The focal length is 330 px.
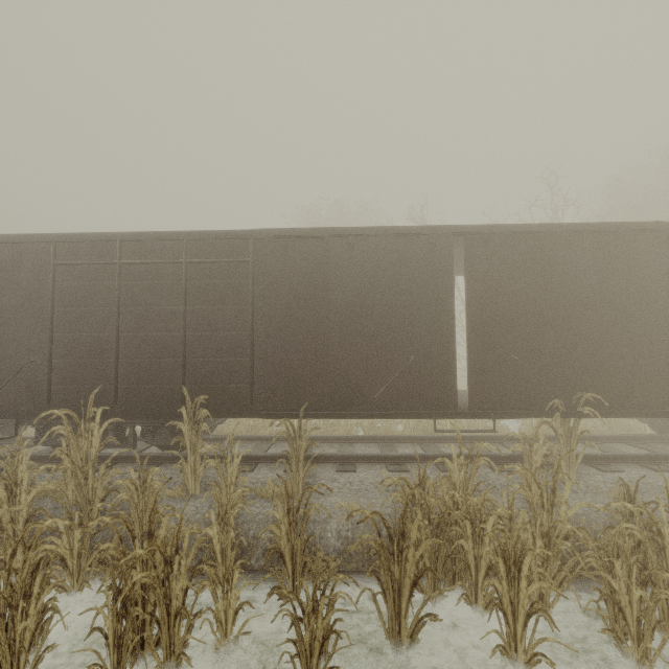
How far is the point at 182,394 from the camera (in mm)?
6445

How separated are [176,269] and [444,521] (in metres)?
6.32

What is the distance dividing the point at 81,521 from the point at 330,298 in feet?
16.5

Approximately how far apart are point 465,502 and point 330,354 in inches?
130

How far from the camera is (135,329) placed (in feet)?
21.6

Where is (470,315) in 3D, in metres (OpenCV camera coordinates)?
(2.61, -0.37, 6.39)

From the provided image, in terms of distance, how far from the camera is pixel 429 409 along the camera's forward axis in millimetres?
6320

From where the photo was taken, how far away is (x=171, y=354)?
6531 millimetres

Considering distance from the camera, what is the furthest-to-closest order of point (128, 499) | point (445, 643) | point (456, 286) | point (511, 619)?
point (456, 286)
point (128, 499)
point (445, 643)
point (511, 619)

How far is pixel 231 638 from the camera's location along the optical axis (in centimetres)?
366

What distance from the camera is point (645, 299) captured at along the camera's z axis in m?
6.35

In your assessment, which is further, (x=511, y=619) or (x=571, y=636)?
(x=571, y=636)

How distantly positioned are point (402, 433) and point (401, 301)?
4.60 meters

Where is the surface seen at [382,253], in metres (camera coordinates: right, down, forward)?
(0.92, -1.57, 6.50)

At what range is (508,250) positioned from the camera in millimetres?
6438

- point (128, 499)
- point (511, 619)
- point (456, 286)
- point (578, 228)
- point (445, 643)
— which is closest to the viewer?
point (511, 619)

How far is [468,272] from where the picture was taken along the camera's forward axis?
6.44 metres

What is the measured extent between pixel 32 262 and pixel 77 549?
5510 millimetres

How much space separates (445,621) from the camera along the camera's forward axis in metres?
4.19

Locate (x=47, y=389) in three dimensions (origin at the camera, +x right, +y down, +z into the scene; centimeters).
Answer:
(-559, 107, 652)

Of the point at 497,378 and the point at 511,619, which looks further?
the point at 497,378

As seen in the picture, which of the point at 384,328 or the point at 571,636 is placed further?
the point at 384,328

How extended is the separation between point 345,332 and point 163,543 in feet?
13.7
